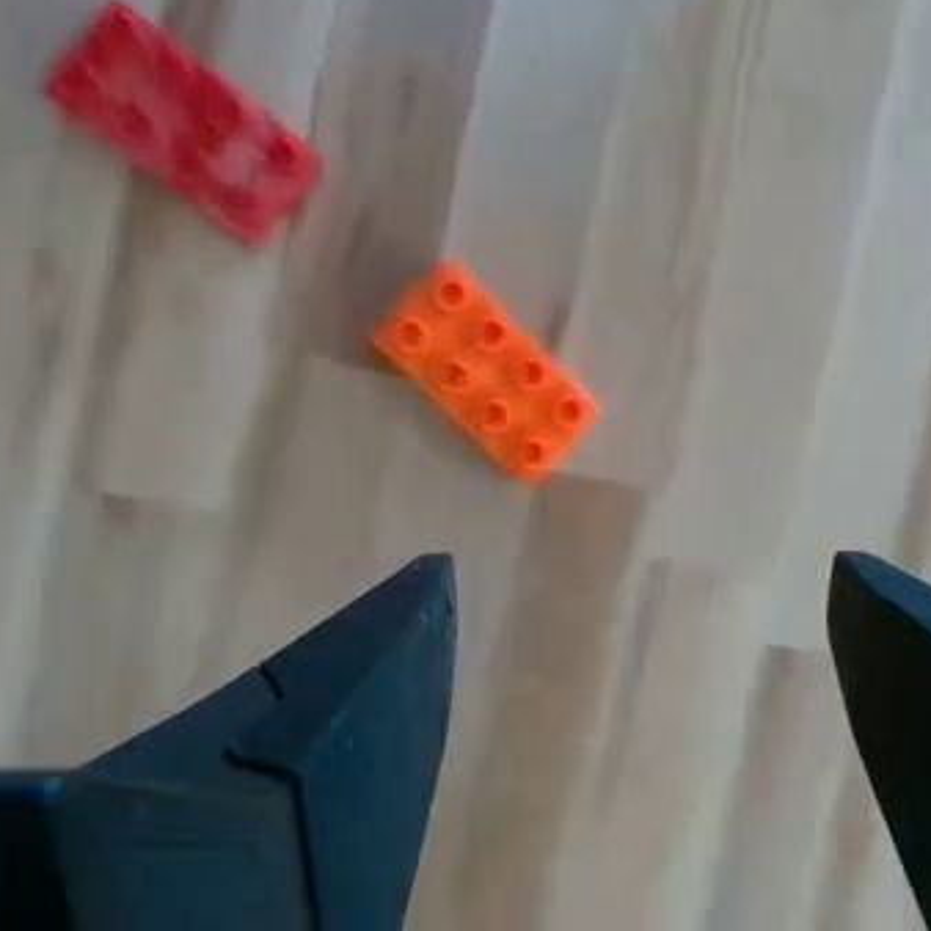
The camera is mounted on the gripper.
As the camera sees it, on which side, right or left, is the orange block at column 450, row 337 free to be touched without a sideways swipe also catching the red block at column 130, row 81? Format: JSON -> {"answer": "right"}
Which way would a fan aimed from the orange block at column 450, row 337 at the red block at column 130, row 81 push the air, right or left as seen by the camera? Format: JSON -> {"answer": "left"}
